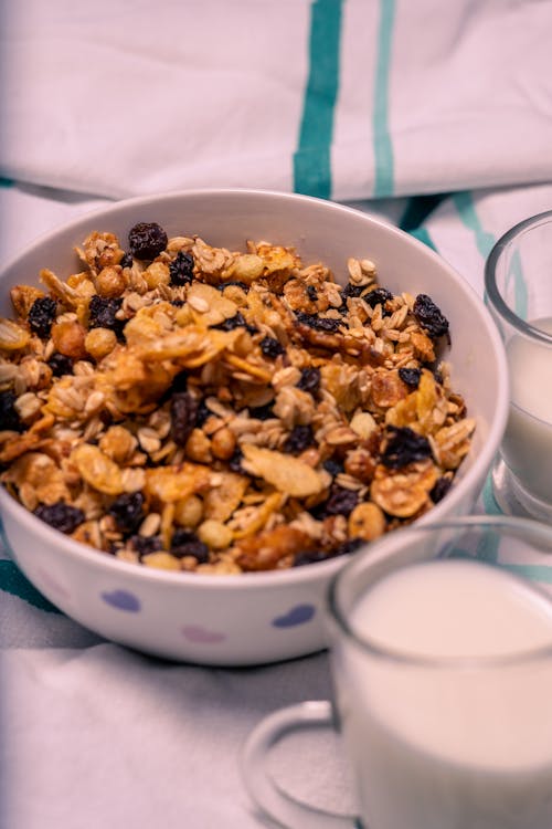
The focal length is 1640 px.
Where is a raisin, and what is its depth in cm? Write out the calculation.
Location: (182, 417)
Edge pixels: (180, 446), (186, 391)
Apparent size = √((186 − 180)² + (446 − 391)²) = 55 px
True size ≈ 1.4 cm
Distance = focal length × true size ÷ apparent size = 1640 × 1.4 ÷ 55 = 41.7 cm
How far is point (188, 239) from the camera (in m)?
0.49
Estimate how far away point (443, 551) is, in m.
0.41
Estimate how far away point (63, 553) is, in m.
0.40
